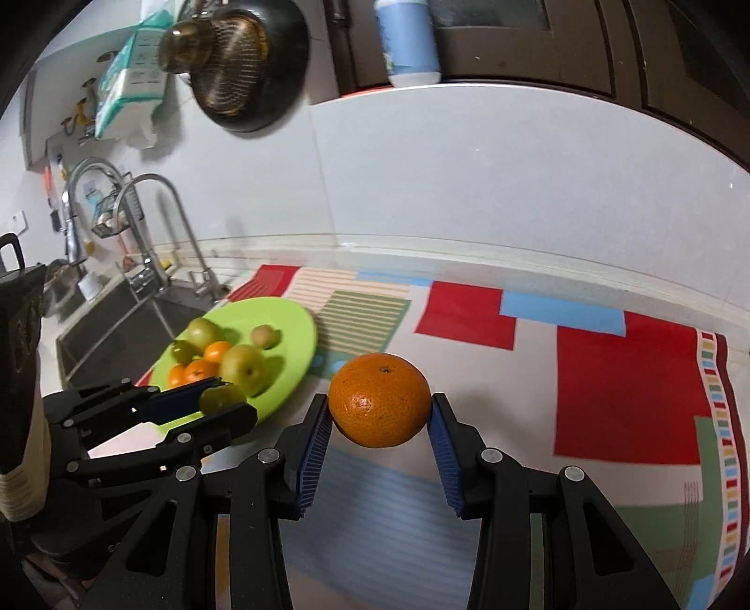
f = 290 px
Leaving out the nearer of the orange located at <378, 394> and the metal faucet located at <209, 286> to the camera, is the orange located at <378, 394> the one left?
No
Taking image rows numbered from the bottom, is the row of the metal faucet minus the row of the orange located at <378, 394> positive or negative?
Positive
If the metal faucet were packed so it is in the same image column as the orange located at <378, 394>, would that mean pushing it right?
Yes
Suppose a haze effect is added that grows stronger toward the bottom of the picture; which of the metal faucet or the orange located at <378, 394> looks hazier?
The orange
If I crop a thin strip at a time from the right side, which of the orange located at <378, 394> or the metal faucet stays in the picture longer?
The metal faucet
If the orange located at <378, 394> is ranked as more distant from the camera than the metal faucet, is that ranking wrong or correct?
Wrong
